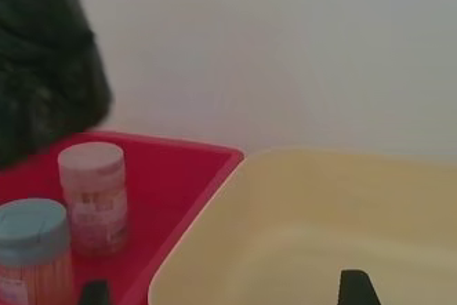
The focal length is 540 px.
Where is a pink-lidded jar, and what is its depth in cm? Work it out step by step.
Location: (91, 166)
Endpoints: (90, 142), (97, 254)
Apparent span = sqrt((97 - 90)**2 + (254 - 142)**2) = 112 px
True span ~ 8.7 cm
Depth = focal length * true span / apparent span = 540 * 8.7 / 112 = 41.9 cm
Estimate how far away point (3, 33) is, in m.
0.194
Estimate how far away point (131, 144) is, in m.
0.474
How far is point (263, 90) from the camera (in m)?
0.494
